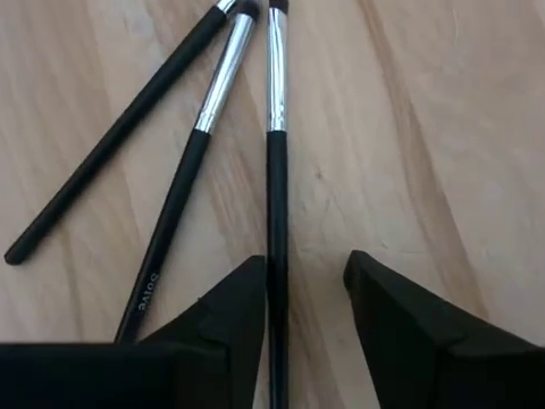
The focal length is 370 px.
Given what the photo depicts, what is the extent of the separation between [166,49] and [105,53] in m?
0.022

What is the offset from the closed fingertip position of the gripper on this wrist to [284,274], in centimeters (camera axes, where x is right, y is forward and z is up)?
(-0.6, 0.3, -0.2)

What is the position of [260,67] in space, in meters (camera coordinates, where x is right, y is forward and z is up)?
(-0.004, 0.121, 0.045)

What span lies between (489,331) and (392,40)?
0.092 metres

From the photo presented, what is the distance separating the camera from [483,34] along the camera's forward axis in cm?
11.7

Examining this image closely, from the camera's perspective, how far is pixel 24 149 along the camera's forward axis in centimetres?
12.6

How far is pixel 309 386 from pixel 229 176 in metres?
0.072

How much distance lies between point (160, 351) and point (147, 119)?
103 millimetres

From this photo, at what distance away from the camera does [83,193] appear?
12.4cm

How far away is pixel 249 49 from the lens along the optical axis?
0.122 m

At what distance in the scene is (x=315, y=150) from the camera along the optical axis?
0.384 feet

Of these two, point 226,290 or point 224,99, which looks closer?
point 226,290

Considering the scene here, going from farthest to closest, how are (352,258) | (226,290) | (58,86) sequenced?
1. (58,86)
2. (352,258)
3. (226,290)

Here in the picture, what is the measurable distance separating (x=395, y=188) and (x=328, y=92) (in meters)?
0.037

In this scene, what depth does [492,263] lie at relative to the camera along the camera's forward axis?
0.378ft

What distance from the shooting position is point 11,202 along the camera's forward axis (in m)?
0.125

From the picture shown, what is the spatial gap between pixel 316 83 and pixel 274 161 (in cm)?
2.9

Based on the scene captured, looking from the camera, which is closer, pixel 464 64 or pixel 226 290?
pixel 226 290

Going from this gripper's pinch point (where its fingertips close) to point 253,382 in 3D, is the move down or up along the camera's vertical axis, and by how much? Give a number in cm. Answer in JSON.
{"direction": "down", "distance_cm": 2.1}

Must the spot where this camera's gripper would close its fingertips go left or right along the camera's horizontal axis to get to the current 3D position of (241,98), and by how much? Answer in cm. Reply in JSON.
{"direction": "left", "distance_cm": 2.0}

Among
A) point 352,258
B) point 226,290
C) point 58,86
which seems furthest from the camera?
point 58,86

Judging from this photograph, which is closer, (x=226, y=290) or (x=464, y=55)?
(x=226, y=290)

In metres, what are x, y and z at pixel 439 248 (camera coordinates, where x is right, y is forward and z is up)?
(0.053, 0.115, -0.014)

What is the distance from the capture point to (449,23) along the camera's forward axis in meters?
0.117

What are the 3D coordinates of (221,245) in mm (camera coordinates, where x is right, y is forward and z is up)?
(-17, 121, -14)

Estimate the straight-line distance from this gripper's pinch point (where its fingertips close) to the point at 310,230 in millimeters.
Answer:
14

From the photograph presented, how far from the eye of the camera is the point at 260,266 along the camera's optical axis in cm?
9.4
